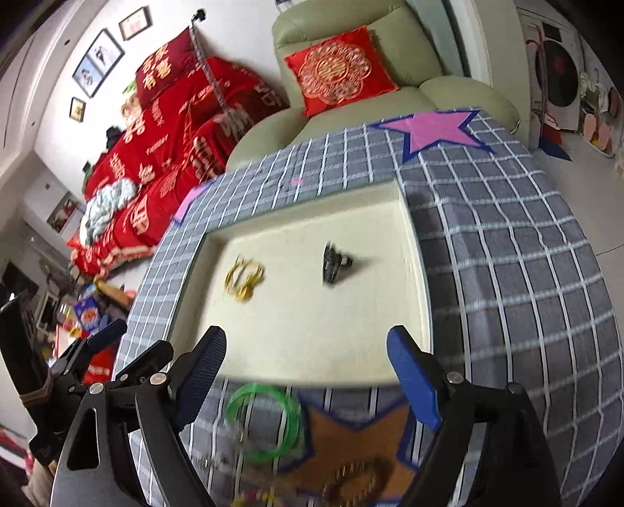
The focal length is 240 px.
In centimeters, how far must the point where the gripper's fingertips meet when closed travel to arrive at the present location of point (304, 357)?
9.4

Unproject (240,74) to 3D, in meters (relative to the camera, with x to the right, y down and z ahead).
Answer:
(-0.416, -1.223, 1.125)

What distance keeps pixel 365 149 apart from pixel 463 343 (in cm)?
32.7

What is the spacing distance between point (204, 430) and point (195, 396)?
19.8 cm

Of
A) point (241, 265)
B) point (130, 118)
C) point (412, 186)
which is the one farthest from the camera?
point (130, 118)

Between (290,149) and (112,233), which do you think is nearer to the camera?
(290,149)

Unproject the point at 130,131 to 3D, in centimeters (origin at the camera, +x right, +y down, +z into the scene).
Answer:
(-147.0, -113.0, 136.2)

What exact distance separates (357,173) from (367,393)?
28.8cm

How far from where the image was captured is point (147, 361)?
0.435 ft

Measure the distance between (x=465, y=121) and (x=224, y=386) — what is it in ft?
1.804

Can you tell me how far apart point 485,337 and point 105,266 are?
264.2 centimetres

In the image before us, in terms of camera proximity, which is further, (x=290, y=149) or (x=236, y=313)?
(x=290, y=149)

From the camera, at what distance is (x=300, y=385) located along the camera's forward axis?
19.7 centimetres

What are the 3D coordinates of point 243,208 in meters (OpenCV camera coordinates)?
(-0.108, -0.101, 0.404)

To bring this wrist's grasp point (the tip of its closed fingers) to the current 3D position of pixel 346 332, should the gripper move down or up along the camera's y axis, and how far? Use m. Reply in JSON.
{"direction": "down", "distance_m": 0.022}

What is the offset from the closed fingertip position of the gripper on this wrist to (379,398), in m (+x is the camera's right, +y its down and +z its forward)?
(0.058, 0.069, 0.035)

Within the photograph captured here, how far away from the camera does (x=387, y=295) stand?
211 millimetres

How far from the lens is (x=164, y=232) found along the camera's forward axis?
1.321 metres

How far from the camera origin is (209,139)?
0.830 meters

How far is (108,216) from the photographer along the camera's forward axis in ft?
5.055

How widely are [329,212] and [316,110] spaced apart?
790 mm

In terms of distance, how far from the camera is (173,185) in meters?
1.092

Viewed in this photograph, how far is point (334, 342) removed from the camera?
0.207 metres

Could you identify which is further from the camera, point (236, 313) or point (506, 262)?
point (236, 313)

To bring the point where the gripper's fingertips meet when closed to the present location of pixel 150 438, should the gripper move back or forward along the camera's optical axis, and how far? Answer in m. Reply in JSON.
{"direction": "back", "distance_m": 0.087}

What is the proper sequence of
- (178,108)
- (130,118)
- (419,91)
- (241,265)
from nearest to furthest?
(241,265)
(419,91)
(178,108)
(130,118)

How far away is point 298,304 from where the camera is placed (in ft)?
0.802
